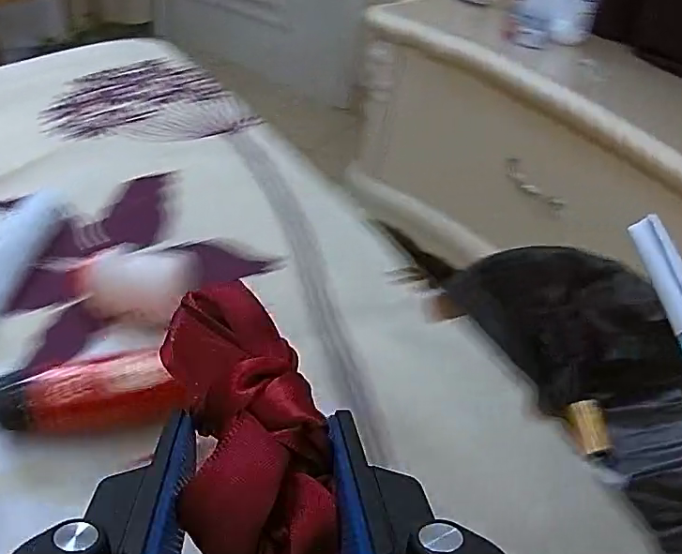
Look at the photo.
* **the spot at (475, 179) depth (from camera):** 98 centimetres
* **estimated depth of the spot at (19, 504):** 14 centimetres
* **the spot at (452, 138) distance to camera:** 97 centimetres
